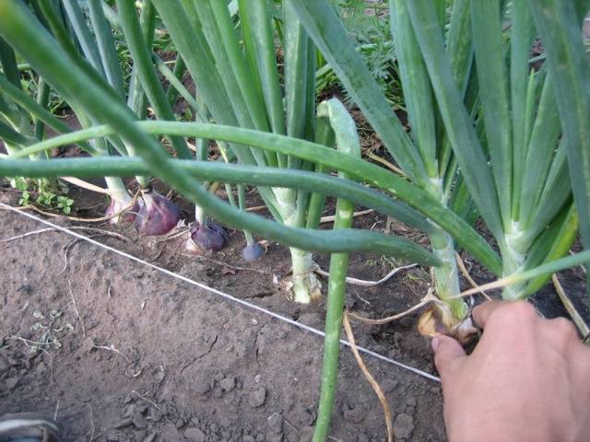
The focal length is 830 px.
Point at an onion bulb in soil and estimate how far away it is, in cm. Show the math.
Position in the image: (446, 324)
Edges: (420, 315), (477, 334)
Span in the image = sqrt((477 - 420)**2 + (334 - 315)**2) = 60 px
Physical span ~ 5.0 cm
Distance from the camera = focal length * physical span / span in the image = 830 * 5.0 / 60 = 69.2 cm
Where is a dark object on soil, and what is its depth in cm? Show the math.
Position in the image: (157, 215)
Edges: (137, 230), (173, 203)
Span in the image = sqrt((173 - 137)**2 + (230 - 203)**2) = 45 px
Physical span ~ 4.7 cm
Distance from the camera = focal length * physical span / span in the image = 830 * 4.7 / 45 = 86.7 cm
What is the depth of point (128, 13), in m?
0.65
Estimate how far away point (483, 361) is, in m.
0.61
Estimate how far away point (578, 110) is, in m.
0.53
